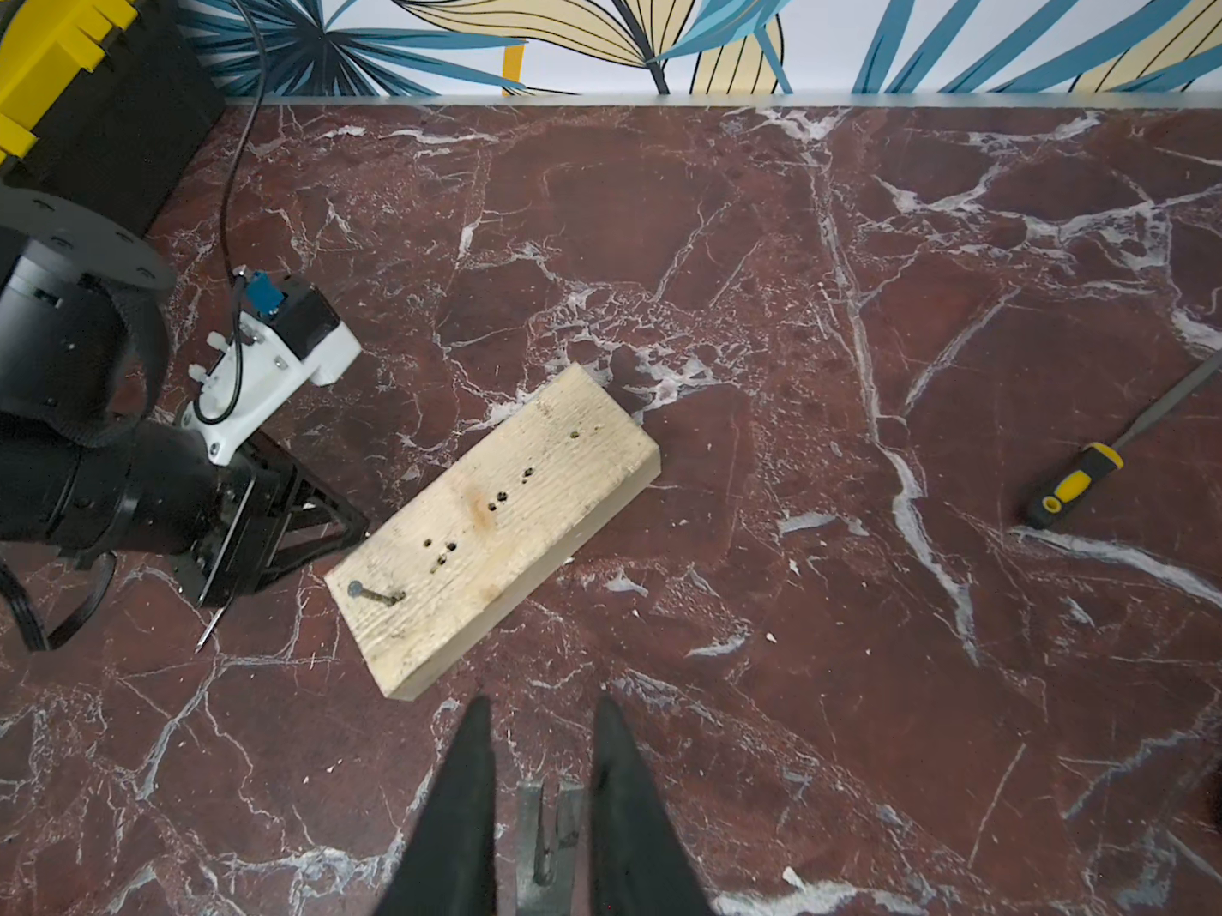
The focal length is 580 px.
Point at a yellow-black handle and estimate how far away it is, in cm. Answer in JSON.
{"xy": [1098, 460], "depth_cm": 31.9}
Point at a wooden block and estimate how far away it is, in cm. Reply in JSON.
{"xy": [515, 506], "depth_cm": 34.6}
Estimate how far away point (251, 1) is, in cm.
59.8
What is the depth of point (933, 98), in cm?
48.5
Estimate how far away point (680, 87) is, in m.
0.55
